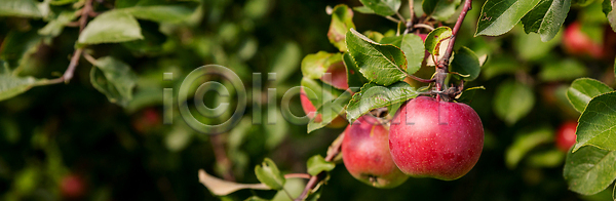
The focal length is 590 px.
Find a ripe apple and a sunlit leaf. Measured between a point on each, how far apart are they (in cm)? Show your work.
Ripe apple: pixel (435, 138), depth ≈ 46.4 cm
Sunlit leaf: pixel (378, 98), depth ≈ 45.9 cm
Offset across the image ≈ 5.5 cm
Depth offset = 46.4 - 45.9 = 0.5 cm
Total distance = sqrt(offset across the image^2 + depth offset^2) = sqrt(5.5^2 + 0.5^2) = 5.5 cm
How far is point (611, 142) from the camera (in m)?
0.43
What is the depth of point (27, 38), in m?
0.68
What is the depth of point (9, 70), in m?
0.68
